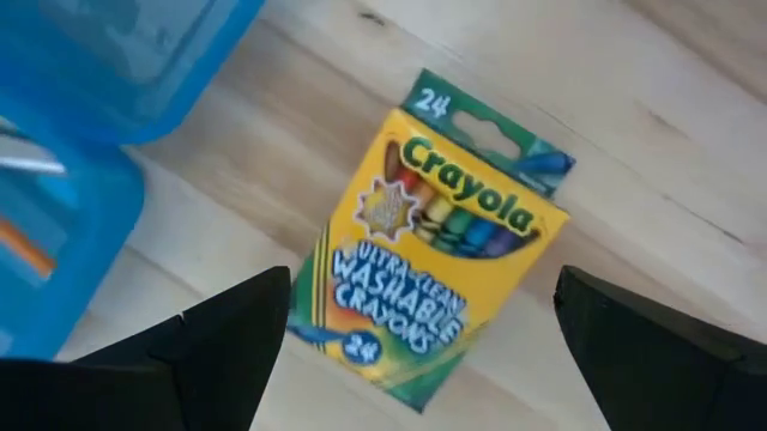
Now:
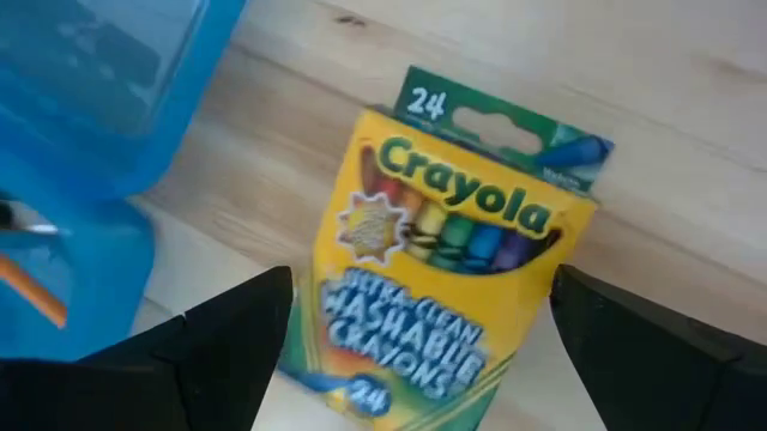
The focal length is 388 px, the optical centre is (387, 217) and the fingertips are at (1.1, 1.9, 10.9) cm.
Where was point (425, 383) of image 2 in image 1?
[413, 340]
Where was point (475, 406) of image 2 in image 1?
[447, 362]
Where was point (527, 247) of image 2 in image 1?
[512, 241]
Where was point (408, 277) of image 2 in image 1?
[411, 253]
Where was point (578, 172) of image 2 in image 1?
[545, 180]
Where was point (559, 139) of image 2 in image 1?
[534, 150]
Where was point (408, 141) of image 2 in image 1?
[429, 142]
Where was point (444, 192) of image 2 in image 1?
[453, 188]
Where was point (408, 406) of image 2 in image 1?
[394, 358]
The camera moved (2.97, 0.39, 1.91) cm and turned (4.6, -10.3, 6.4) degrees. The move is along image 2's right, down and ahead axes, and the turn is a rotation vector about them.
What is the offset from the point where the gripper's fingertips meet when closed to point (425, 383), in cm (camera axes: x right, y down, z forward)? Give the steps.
Match in image 1: (413, 340)
Lens distortion: small
With the camera's turn undone = (413, 340) rotated by (-4.6, 10.3, -6.4) degrees = (503, 372)
Shift in x = 503 − 425 = 78 px
Pixels from centre = 503 − 387 = 116 px
Depth = (focal length × move right − pixels from centre × move ahead) / shift = (388 × 2.97 − 116 × 1.91) / 78 = (1152.36 − 221.56) / 78 = 930.8 / 78 = 11.9 cm
Right of the camera = (x − centre x) × depth / focal length = (425 − 387) × 11.9 / 388 = 1.2 cm
Down from the camera = (y − centre y) × depth / focal length = (383 − 217) × 11.9 / 388 = 5.1 cm
Offset = (right, down, depth) − fingertips = (1.2, 5.1, 11.9) − (1.1, 1.9, 10.9) = (0.1, 3.2, 1.0) cm
Between the fingers? no
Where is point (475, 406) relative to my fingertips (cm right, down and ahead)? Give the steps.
Match in image 1: (447, 362)
Lens distortion: small
With the camera's turn undone = (447, 362) rotated by (-4.6, 10.3, -6.4) degrees = (544, 395)
Shift in x = 544 − 475 = 69 px
Pixels from centre = 544 − 387 = 157 px
Depth = (focal length × move right − pixels from centre × move ahead) / shift = (388 × 2.97 − 157 × 1.91) / 69 = (1152.36 − 299.87) / 69 = 852.49 / 69 = 12.4 cm
Right of the camera = (x − centre x) × depth / focal length = (475 − 387) × 12.4 / 388 = 2.8 cm
Down from the camera = (y − centre y) × depth / focal length = (406 − 217) × 12.4 / 388 = 6.0 cm
Offset = (right, down, depth) − fingertips = (2.8, 6.0, 12.4) − (1.1, 1.9, 10.9) = (1.7, 4.1, 1.5) cm
Between the fingers? no
